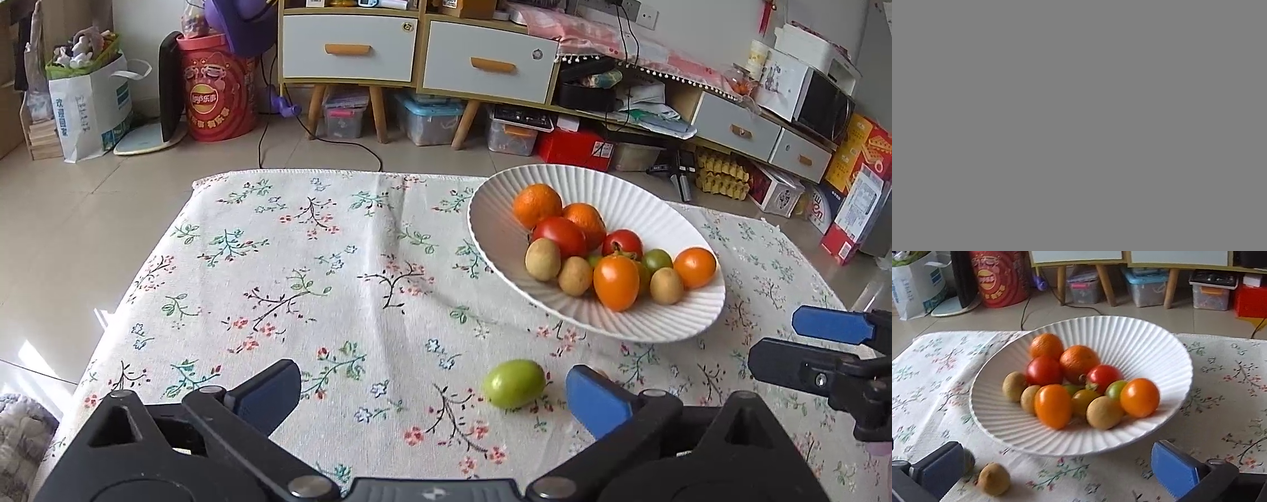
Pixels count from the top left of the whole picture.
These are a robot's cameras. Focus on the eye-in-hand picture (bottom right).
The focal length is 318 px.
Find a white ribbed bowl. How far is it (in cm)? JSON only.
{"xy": [1150, 344], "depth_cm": 32.3}
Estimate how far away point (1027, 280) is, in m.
1.48
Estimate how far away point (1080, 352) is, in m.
0.31
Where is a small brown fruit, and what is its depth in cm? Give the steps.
Location: (994, 478)
Edge pixels: (982, 468), (1006, 492)
Apparent size = √((1006 − 982)² + (492 − 468)²) = 34 px
Actual size ≈ 2.7 cm
Depth = focal length × actual size ÷ apparent size = 318 × 2.7 ÷ 34 = 25.3 cm
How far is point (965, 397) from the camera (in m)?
0.36
